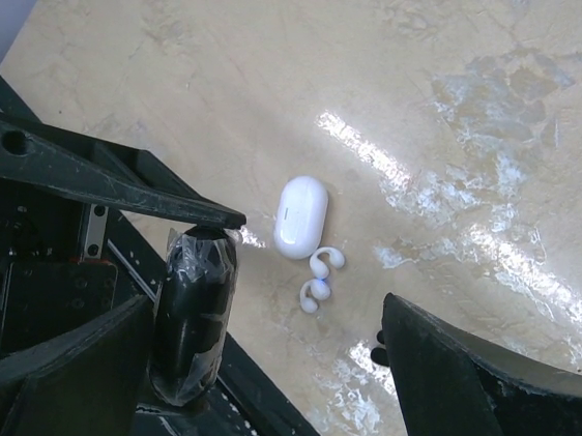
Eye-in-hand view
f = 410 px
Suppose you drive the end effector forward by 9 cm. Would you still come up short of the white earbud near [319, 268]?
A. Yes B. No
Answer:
A
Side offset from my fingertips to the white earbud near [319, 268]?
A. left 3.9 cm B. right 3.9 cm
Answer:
B
